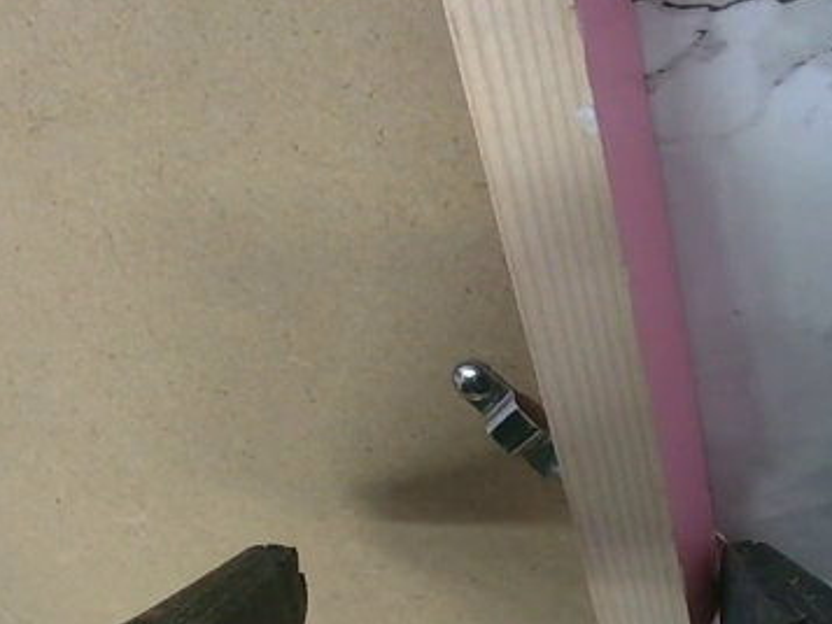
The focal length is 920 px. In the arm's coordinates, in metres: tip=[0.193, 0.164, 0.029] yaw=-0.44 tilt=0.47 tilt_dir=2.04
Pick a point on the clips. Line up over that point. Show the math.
Clips: pixel (509, 413)
Where the gripper would land: (536, 524)
Gap right in the image ≈ -0.003 m
Gap up in the image ≈ 0.023 m
Image right, in the arm's axes = (cos(yaw), sin(yaw)) = (cos(-0.44), sin(-0.44)) = (0.905, -0.426)
Image up, in the arm's axes = (-sin(yaw), cos(yaw)) = (0.426, 0.905)
Move = gap right * image right + gap up * image up = -0.003 * (0.905, -0.426) + 0.023 * (0.426, 0.905) = (0.007, 0.022) m
Target = tip + move = (0.193, 0.164) + (0.007, 0.022) = (0.200, 0.186) m
Distance to move = sqrt(0.007^2 + 0.022^2) = 0.023 m
Lined up before moving (within 0.02 m)? 0.023 >= 0.02, so no
